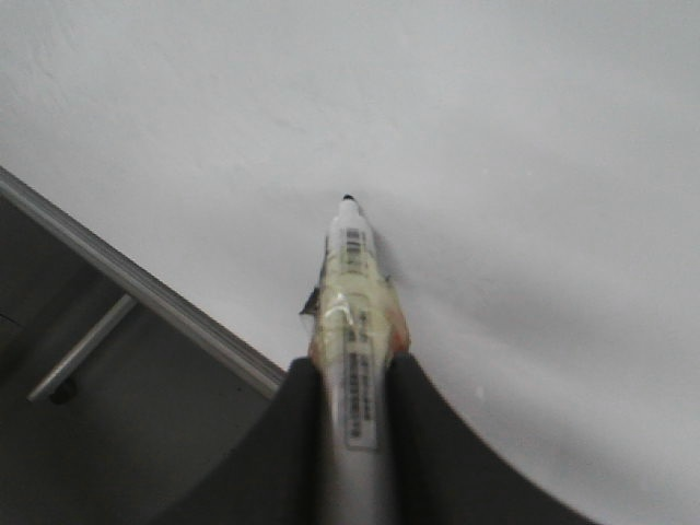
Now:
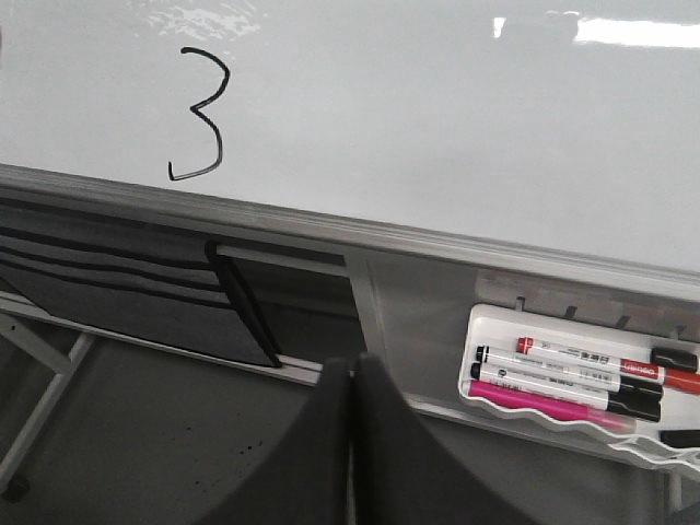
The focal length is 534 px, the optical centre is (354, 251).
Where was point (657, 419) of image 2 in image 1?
out of view
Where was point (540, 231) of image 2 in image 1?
out of view
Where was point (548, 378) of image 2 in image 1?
out of view
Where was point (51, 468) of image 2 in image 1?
[100, 383]
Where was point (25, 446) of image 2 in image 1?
[80, 357]
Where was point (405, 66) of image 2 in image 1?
out of view
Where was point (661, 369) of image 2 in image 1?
out of view
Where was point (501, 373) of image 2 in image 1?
out of view
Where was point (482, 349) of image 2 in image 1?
out of view
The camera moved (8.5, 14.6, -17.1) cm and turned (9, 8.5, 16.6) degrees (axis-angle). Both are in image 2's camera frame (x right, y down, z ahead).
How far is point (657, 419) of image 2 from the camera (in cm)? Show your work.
Same point in image 1: out of view, so can't triangulate
Depth ~ 41.3 cm
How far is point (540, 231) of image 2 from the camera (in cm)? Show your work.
Same point in image 1: out of view, so can't triangulate
Depth ~ 32.7 cm
